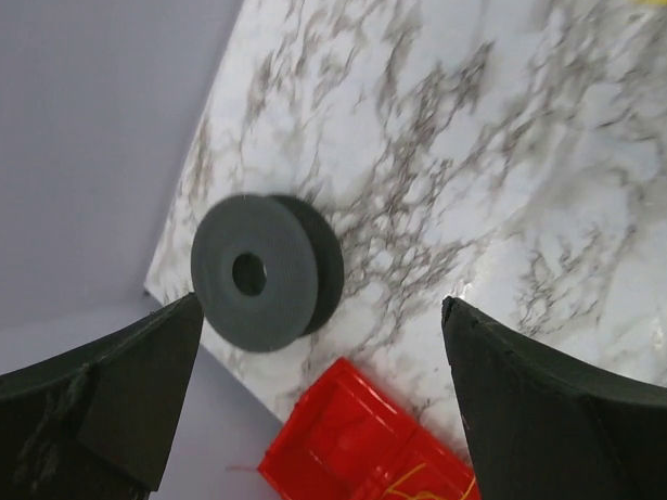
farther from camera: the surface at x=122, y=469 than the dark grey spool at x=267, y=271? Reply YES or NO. NO
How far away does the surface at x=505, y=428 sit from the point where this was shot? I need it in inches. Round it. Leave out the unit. 4
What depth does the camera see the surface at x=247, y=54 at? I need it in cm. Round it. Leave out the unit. 57
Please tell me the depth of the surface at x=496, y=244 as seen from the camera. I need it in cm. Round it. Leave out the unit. 44
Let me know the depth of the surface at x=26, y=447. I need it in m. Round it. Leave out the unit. 0.07
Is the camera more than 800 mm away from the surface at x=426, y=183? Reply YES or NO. NO
